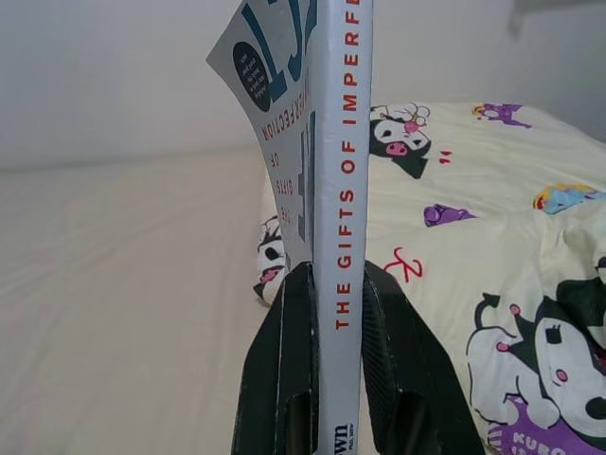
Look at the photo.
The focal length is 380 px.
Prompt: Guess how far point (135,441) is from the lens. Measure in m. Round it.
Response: Depth: 0.42 meters.

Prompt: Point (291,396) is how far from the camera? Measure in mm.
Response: 63 millimeters, roughly.

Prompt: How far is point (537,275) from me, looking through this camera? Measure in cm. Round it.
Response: 42 centimeters or so.

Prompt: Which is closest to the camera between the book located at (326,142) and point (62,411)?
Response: Should be the book located at (326,142).

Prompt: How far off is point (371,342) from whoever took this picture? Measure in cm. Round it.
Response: Approximately 8 centimeters.

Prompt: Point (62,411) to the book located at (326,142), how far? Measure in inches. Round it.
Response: approx 21 inches

